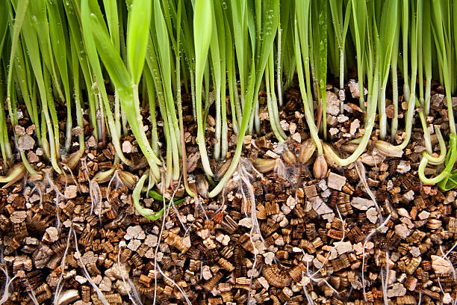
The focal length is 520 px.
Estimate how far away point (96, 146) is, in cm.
15.3
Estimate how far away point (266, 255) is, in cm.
14.7
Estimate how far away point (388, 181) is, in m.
0.151
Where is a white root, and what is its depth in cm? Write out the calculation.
Location: (247, 185)
Endpoints: (244, 159), (249, 301)
Size in pixels = √((249 - 244)² + (301 - 159)²) = 142 px
Real size ≈ 4.1 cm
Depth = focal length · real size / size in pixels = 520 · 4.1 / 142 = 15.0 cm
